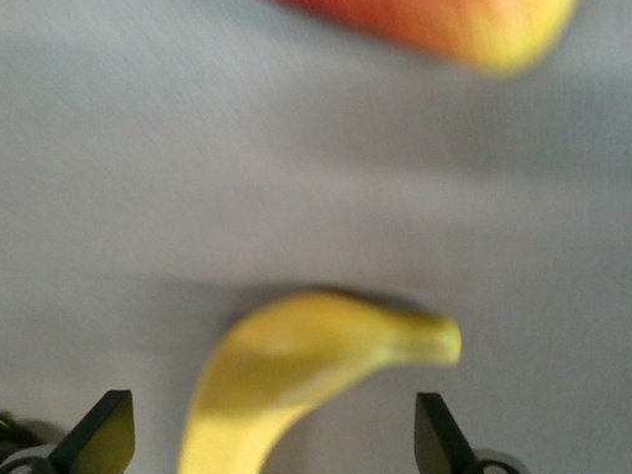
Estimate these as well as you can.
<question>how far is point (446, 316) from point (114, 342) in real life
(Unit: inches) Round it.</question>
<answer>Around 6 in.</answer>
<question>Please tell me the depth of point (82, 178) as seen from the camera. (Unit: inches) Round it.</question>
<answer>Around 7 in.</answer>
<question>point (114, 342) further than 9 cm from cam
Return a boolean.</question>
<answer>True</answer>
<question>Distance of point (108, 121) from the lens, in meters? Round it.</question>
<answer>Around 0.18 m.</answer>
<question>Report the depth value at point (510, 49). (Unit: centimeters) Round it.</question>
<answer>Around 13 cm.</answer>
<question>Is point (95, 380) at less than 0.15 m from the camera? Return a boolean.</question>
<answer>False</answer>
